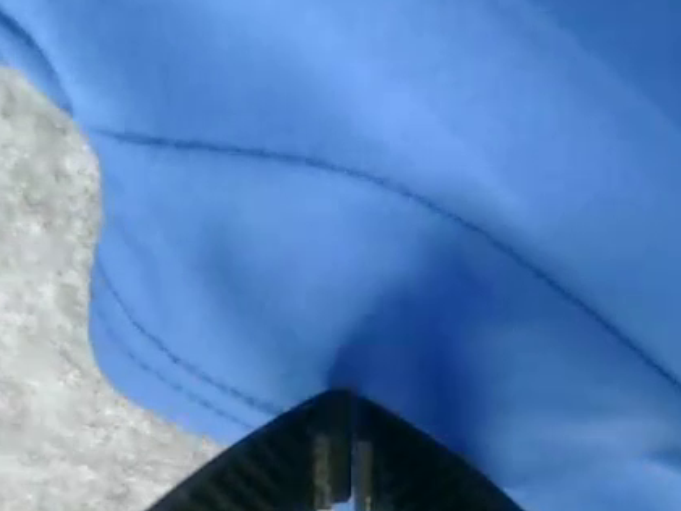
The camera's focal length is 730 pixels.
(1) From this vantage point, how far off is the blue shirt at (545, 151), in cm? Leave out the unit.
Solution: 9.3
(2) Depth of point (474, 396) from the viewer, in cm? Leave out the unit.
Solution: 11.5
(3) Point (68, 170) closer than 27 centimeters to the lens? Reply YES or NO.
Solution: YES
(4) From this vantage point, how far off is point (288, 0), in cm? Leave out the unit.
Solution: 9.1
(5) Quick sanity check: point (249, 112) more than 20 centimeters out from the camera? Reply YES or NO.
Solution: NO
